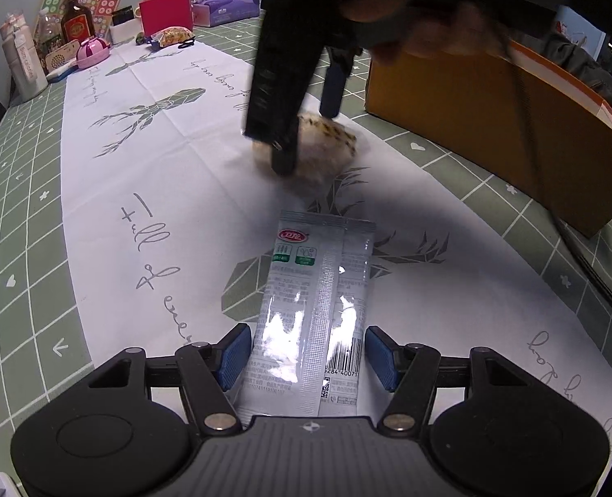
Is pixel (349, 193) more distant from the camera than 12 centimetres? Yep
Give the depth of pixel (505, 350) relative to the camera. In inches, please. 6.3 inches
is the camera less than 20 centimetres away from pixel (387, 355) Yep
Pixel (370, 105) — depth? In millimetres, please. 300 millimetres
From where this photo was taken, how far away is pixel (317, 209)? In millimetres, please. 221 millimetres
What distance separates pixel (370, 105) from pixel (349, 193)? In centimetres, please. 13.6 centimetres
